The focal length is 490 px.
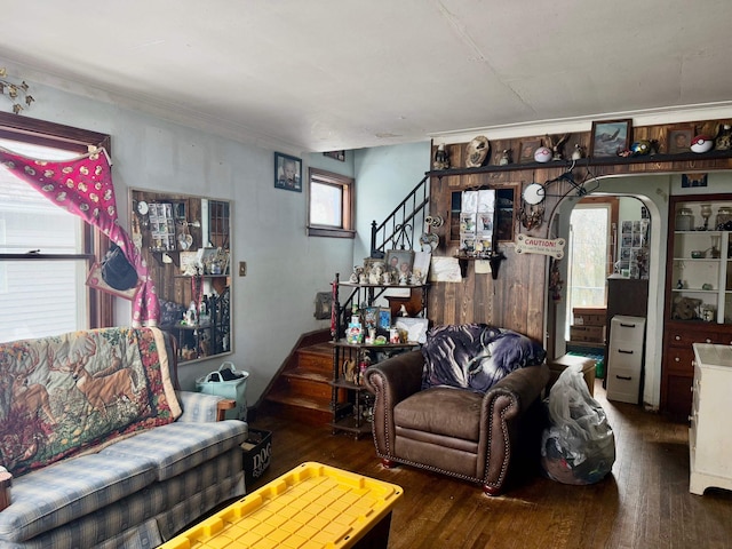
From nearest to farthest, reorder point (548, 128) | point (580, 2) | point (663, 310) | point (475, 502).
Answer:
point (580, 2) → point (475, 502) → point (548, 128) → point (663, 310)

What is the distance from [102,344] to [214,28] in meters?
1.85

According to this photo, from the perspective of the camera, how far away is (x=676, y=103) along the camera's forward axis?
3.13 m

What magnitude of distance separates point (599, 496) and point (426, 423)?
3.64 ft

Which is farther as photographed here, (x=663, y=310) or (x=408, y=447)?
(x=663, y=310)

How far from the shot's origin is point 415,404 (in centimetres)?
317

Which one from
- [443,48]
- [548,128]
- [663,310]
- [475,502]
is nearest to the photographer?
[443,48]

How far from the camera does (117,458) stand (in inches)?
94.9

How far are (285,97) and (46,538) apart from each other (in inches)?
104

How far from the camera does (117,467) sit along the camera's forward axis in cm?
228

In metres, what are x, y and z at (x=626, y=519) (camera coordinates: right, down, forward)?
(1.43, 1.35, 2.67)

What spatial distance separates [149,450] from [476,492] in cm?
190

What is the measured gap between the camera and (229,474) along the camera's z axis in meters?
2.85

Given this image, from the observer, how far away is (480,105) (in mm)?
3260

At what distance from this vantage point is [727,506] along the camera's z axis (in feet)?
9.25

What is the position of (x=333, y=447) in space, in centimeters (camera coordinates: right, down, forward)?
(-24, 130, 364)

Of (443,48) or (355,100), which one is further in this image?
(355,100)

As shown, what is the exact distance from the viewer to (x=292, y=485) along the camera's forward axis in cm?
216

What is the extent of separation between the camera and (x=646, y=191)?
14.5ft

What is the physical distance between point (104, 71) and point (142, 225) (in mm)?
997

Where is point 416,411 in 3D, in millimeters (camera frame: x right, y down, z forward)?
(328, 882, 3139)

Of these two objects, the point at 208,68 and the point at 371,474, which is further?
the point at 371,474

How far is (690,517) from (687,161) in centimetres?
220
